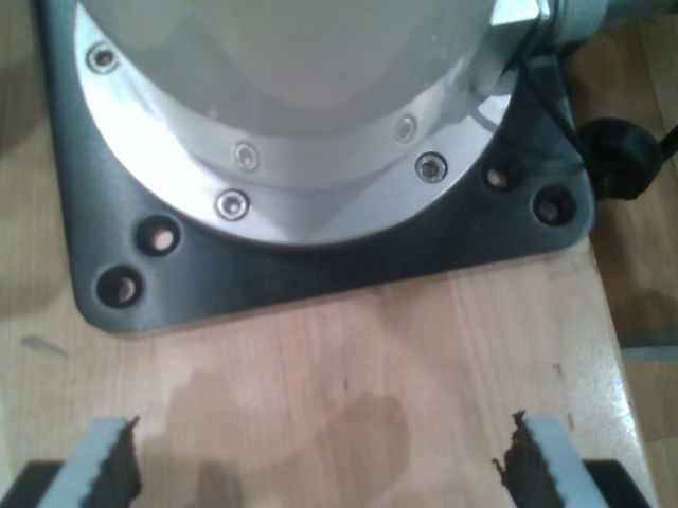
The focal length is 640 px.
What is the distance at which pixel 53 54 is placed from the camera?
0.19m

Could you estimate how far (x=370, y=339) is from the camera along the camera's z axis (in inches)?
7.18

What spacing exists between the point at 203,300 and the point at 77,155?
2.13 inches

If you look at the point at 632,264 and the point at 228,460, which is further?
the point at 632,264

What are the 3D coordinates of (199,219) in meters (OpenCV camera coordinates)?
(-0.037, -0.010, 0.172)

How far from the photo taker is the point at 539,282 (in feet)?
0.61

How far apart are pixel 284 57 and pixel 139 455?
119 millimetres

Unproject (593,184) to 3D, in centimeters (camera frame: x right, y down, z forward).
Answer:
(7.3, -2.1, 18.8)

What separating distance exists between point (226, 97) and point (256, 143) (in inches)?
1.12

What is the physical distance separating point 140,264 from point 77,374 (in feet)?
0.11

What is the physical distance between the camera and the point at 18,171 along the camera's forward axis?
7.38 inches

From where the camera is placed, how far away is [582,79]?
1001mm

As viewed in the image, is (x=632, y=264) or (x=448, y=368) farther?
(x=632, y=264)

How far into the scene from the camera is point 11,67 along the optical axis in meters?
0.19

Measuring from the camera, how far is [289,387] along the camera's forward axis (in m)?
0.18

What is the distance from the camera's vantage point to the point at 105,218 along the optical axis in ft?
0.59

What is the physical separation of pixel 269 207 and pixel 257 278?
21 millimetres

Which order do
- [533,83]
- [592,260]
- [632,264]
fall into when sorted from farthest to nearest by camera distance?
[632,264]
[592,260]
[533,83]

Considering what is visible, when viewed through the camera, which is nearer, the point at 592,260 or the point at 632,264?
the point at 592,260

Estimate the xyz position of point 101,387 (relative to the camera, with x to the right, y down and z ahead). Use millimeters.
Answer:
(-65, 35, 178)

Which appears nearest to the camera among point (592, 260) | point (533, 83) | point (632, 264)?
point (533, 83)

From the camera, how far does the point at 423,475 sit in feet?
0.58

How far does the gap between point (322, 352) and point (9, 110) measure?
11.6 centimetres
